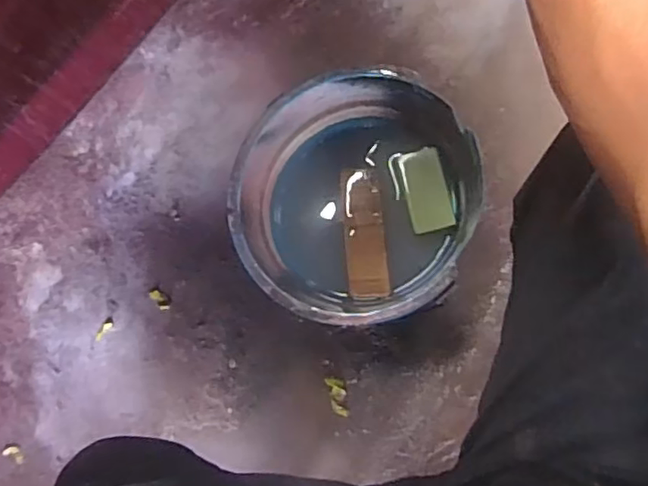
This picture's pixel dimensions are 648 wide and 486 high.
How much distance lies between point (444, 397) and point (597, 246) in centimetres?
37.5

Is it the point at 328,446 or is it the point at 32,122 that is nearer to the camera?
the point at 32,122

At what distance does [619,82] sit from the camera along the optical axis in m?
0.296

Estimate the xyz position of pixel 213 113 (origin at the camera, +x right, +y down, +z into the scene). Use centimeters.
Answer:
(-16.6, -19.4, 88.5)

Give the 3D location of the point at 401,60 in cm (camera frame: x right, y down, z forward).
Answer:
(11.3, -26.6, 87.0)

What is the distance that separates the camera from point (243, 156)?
631 mm

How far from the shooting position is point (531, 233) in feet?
1.711

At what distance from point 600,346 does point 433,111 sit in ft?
1.111

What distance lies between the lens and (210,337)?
2.763 ft

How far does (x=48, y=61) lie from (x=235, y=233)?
0.270m

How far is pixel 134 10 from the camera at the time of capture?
0.423m

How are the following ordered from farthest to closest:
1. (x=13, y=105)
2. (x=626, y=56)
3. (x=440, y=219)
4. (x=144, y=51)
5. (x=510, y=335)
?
1. (x=144, y=51)
2. (x=440, y=219)
3. (x=510, y=335)
4. (x=13, y=105)
5. (x=626, y=56)

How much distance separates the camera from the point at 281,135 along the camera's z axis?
665 millimetres

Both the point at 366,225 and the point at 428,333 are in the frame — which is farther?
the point at 428,333

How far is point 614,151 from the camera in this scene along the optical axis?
0.309 meters

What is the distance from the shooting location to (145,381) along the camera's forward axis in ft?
2.755

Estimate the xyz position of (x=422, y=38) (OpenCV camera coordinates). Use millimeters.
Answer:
(142, -295, 864)

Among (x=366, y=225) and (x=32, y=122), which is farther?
(x=366, y=225)

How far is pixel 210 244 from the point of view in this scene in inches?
33.97

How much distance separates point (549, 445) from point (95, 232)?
27.26 inches

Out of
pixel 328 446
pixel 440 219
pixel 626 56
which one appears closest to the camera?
pixel 626 56

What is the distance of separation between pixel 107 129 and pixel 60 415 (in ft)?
1.416

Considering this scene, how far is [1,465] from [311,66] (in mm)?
725
